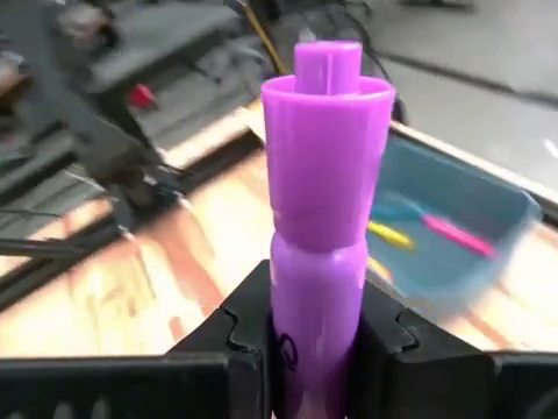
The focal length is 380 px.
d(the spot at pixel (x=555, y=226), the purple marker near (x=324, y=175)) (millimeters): 443
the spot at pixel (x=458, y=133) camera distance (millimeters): 1935
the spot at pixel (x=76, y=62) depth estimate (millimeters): 217
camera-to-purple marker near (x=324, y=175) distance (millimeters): 58
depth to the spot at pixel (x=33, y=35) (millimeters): 192
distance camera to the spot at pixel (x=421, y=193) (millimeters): 465
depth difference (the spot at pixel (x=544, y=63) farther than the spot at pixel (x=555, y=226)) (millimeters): 1721
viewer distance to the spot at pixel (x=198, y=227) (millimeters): 598
